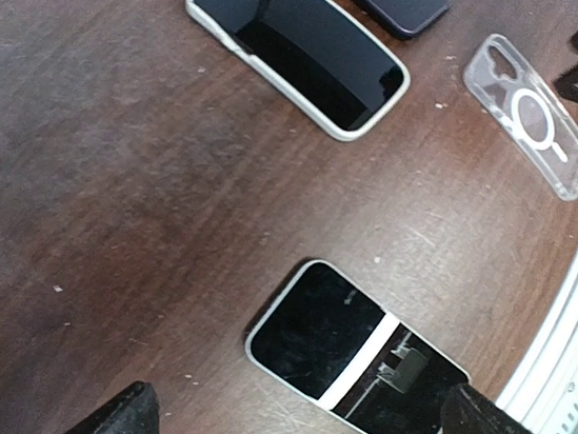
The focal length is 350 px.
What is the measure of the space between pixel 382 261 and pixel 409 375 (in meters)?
0.075

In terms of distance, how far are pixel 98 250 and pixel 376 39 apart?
22.3 centimetres

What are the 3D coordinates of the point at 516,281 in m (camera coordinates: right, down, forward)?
(0.172, 0.048, 0.228)

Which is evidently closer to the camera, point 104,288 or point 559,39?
point 104,288

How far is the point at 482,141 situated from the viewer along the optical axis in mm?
237

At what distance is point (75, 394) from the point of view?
0.171m

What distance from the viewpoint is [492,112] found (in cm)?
24.2

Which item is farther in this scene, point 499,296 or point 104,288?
point 499,296

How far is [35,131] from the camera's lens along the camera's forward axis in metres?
0.185

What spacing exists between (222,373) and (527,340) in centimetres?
23.1

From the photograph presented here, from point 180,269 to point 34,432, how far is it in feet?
0.514

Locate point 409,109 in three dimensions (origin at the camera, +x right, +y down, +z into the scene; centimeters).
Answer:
(8.2, -7.5, 22.8)

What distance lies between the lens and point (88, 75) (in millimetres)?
195

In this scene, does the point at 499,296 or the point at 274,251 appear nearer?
the point at 274,251

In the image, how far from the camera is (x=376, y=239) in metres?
0.213

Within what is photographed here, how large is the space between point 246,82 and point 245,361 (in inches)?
6.63

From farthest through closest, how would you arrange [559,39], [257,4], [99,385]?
1. [559,39]
2. [257,4]
3. [99,385]

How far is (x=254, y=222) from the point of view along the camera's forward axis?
0.202 m

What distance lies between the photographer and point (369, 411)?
0.633 feet

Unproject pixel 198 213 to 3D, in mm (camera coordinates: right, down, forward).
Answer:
(-51, -2, 198)

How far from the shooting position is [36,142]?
185mm

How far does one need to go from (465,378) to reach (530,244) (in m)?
0.116

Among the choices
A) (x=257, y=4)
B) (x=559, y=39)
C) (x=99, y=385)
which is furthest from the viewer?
(x=559, y=39)
